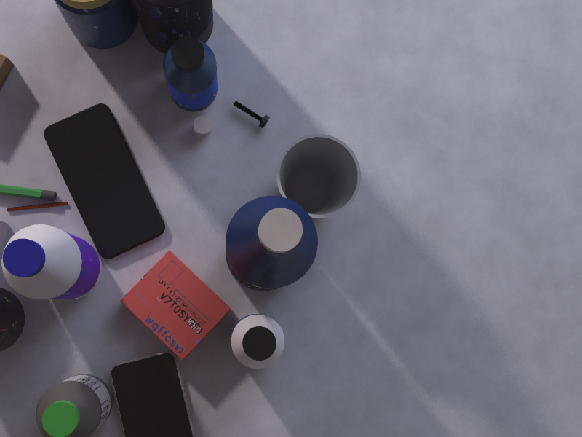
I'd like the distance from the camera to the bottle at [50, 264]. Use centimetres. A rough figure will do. 68
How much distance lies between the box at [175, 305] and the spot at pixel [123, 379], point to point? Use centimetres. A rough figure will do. 9
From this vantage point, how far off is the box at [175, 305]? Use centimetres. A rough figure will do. 83
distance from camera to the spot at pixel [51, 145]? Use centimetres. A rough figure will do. 86
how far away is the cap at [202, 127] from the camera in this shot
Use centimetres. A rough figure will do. 86
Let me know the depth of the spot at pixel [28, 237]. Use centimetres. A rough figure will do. 69
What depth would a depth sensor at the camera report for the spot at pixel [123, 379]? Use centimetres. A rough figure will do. 84
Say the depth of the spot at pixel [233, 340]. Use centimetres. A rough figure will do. 77
